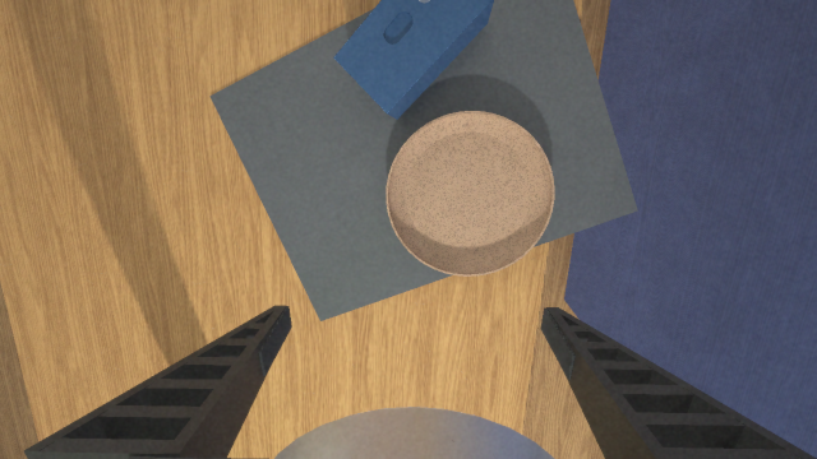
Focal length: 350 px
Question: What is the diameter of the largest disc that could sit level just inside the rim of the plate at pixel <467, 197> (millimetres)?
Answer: 180 millimeters

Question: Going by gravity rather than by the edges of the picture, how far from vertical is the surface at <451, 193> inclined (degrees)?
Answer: 90 deg

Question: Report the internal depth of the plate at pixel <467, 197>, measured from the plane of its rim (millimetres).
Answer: 18 millimeters

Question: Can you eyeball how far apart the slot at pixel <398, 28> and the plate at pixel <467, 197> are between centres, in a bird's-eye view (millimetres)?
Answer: 175 millimeters

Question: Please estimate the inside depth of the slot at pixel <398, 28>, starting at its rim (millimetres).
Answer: 4 millimeters

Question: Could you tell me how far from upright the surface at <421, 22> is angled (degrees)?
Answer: 90 deg

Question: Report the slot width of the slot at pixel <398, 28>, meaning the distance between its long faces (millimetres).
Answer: 17 millimeters

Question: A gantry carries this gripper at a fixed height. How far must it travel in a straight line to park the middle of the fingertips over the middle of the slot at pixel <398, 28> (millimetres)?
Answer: 182 millimeters

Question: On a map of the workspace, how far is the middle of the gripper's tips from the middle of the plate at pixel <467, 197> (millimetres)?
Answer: 37 millimeters

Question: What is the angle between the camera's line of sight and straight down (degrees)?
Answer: 15 deg

